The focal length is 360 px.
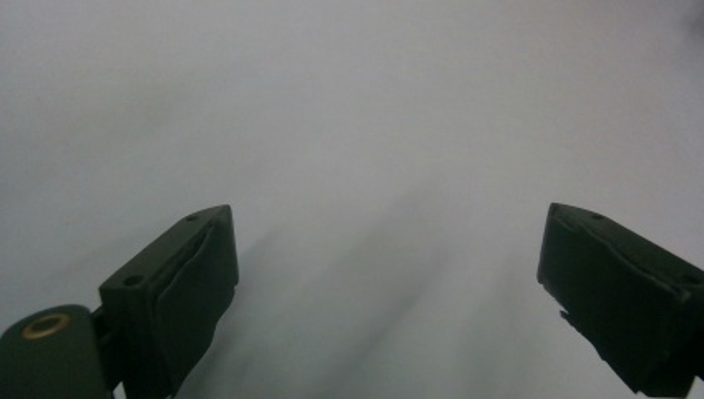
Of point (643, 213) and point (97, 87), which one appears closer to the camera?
point (97, 87)

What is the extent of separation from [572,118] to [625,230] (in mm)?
130

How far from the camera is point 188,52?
146 mm

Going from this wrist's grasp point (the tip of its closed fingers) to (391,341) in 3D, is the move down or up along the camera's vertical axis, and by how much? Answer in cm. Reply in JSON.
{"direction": "down", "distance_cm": 3.9}

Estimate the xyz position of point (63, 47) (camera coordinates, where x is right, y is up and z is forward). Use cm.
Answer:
(-10.7, 5.7, 13.3)

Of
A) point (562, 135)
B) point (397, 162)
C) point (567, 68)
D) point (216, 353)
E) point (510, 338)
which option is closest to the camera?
point (216, 353)

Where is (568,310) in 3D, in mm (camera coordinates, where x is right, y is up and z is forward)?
(49, -25, 81)

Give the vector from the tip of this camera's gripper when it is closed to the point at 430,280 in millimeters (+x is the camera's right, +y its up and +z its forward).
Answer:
(18, -22, 14)

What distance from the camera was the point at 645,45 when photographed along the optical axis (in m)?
0.23

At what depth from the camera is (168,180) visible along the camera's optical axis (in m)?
0.12

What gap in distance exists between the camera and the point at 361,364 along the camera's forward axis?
0.359ft

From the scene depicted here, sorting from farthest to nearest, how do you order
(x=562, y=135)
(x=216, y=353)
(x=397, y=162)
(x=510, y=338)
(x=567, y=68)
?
(x=567, y=68) → (x=562, y=135) → (x=397, y=162) → (x=510, y=338) → (x=216, y=353)

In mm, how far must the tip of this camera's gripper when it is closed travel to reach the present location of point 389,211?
23

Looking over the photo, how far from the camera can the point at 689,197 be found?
0.583ft

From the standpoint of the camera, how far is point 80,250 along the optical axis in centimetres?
10.5

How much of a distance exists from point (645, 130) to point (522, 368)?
0.16 m

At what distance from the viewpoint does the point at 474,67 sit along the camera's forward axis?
0.18 metres

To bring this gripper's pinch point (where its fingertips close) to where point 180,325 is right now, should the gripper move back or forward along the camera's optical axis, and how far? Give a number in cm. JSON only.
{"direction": "back", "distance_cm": 4.5}

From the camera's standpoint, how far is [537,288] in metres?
0.14

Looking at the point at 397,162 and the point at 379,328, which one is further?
the point at 397,162

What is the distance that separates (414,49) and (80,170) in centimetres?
15.0

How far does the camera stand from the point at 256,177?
5.07 inches

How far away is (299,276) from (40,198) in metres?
0.08

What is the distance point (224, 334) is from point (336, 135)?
8.3 centimetres

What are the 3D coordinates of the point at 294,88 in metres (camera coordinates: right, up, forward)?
(-0.023, 0.046, 0.150)

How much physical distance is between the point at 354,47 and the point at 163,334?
0.15 meters

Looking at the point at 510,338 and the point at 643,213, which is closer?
the point at 510,338
